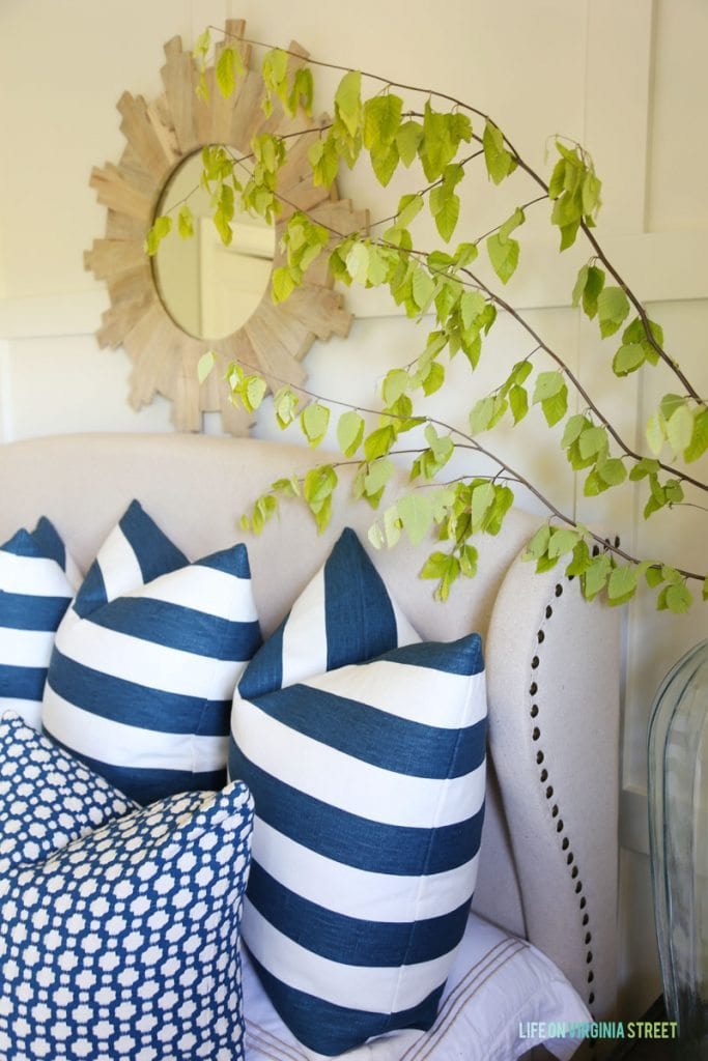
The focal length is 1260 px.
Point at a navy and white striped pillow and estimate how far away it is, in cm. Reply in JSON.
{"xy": [151, 662], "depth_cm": 165.6}
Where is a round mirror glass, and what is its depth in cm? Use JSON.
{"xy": [210, 264], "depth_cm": 209.6}
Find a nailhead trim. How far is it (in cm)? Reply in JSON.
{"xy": [555, 805], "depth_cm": 155.3}
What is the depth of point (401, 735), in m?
1.400
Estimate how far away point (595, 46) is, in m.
1.601
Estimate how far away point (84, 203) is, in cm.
238.1
